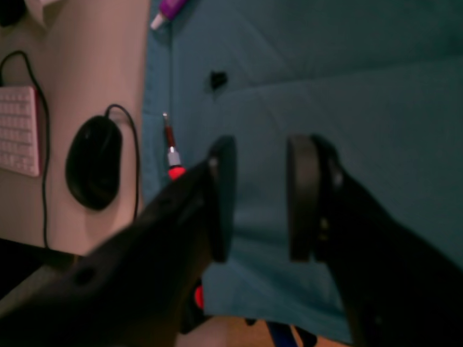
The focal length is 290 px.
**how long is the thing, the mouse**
That's around 10.3 cm.

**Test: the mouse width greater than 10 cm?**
no

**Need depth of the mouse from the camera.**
Estimated at 31.4 cm.

